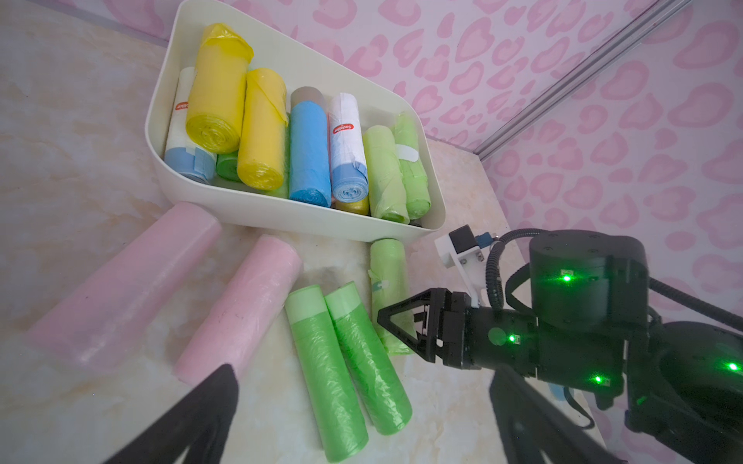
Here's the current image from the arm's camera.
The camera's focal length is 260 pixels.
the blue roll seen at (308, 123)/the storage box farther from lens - The storage box
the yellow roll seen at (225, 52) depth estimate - 11 inches
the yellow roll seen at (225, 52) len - 5 inches
